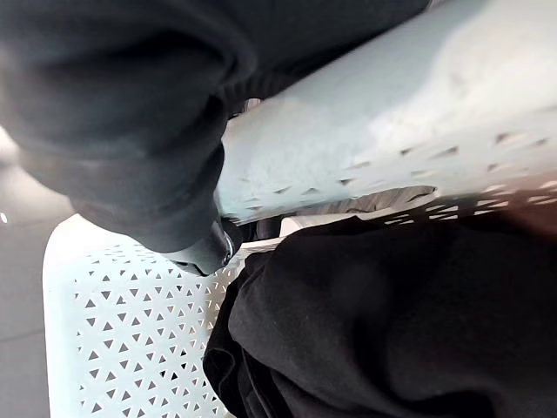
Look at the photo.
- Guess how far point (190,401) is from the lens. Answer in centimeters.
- Close to 21.3 cm.
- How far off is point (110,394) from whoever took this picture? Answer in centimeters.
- Close to 17.6 cm.
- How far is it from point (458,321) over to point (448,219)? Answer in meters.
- Somewhere around 0.045 m.
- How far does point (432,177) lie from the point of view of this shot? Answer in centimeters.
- About 7.1 cm from the camera.
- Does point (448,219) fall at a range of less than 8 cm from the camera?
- No
